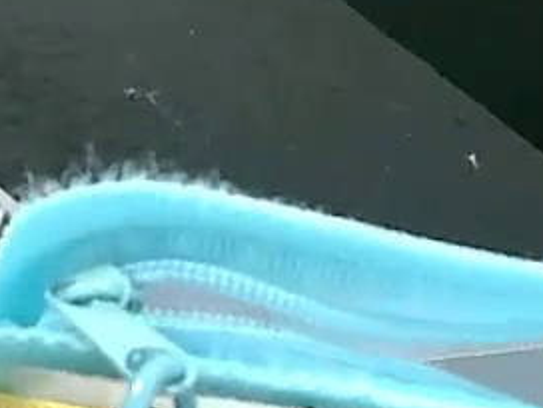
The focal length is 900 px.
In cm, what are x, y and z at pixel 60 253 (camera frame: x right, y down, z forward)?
(-3.5, 0.8, 14.6)

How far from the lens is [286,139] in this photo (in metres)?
0.453

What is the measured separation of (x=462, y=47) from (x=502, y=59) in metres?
0.036

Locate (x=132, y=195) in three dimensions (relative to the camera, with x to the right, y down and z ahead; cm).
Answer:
(-2.3, -0.2, 14.7)

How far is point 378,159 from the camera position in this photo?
461 millimetres

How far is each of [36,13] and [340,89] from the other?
0.539 feet

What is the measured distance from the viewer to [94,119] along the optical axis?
0.425 m

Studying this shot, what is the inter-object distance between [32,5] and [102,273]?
1.188 ft

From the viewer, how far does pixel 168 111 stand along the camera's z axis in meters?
0.443

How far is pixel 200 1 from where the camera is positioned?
1.718 feet

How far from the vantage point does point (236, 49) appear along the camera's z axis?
0.499m

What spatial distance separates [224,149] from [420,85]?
5.60 inches

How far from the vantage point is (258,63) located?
49.5cm

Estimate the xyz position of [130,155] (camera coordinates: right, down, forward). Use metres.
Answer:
(-0.064, -0.022, 0.412)

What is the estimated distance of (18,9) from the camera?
47.2cm

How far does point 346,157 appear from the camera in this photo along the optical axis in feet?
1.493
